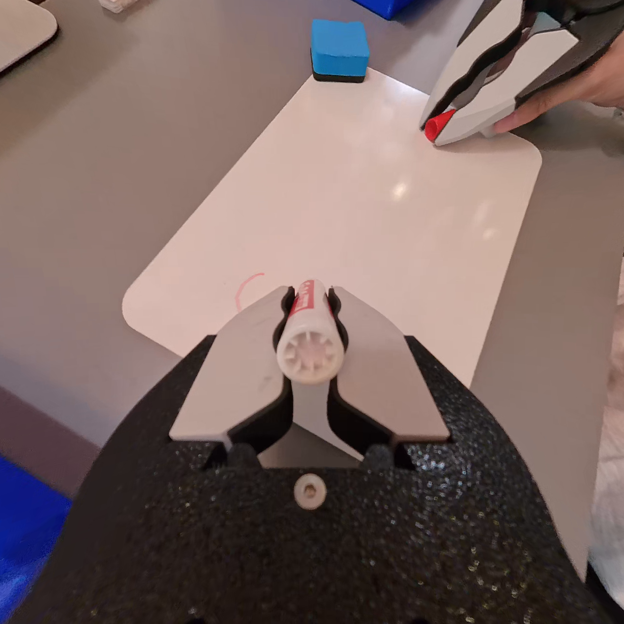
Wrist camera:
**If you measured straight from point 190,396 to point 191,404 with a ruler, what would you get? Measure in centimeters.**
0.3 centimeters

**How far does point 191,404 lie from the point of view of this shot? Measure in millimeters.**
70 millimeters

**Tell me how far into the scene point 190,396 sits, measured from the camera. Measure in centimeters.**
7.2 centimeters

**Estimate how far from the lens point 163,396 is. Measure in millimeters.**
72 millimeters

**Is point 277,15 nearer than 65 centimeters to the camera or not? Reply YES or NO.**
YES

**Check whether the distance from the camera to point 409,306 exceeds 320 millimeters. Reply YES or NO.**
NO

